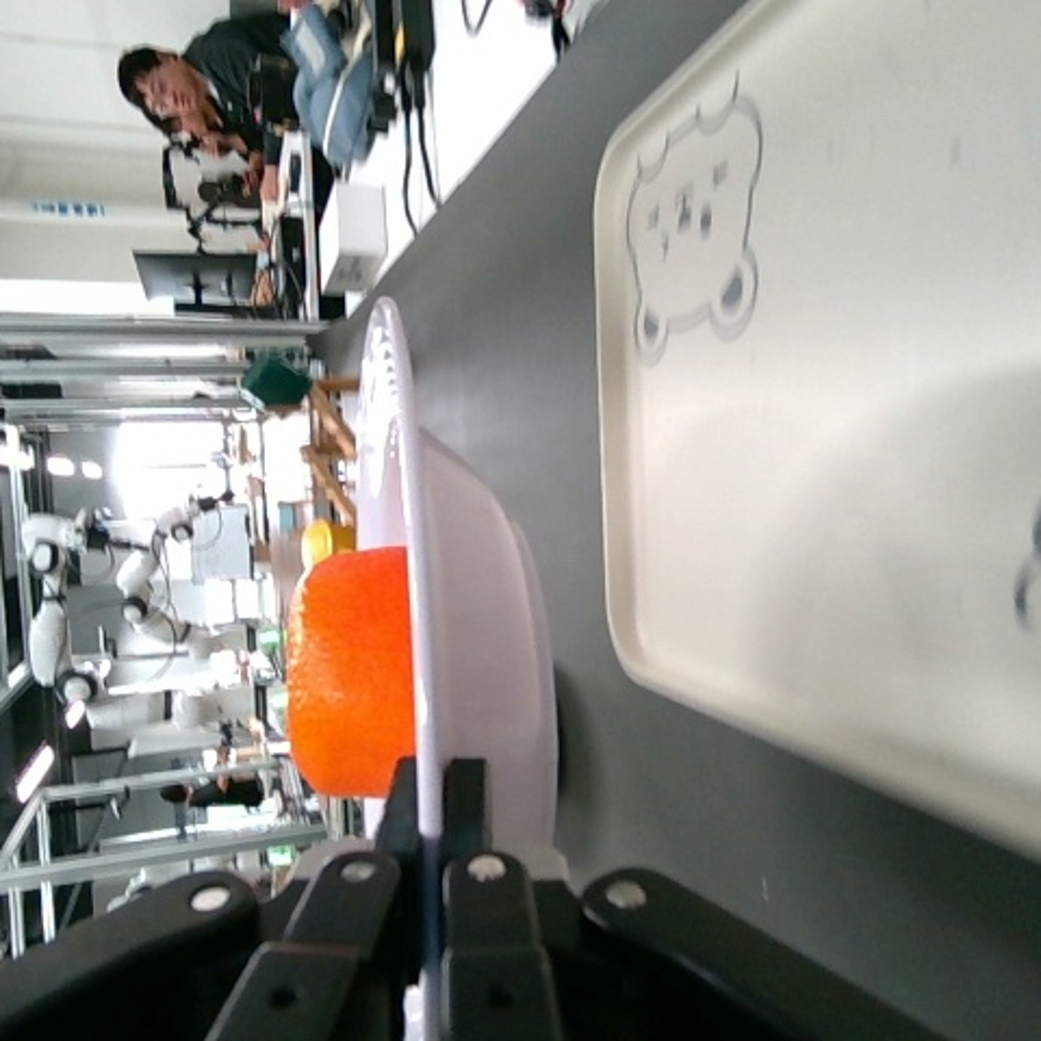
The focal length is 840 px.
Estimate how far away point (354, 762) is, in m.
0.20
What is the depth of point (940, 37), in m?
0.24
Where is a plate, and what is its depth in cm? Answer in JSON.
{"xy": [482, 651], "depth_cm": 16.3}
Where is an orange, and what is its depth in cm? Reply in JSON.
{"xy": [352, 727], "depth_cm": 19.5}
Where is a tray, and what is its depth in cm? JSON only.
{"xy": [881, 217], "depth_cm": 25.9}
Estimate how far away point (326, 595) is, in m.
0.20
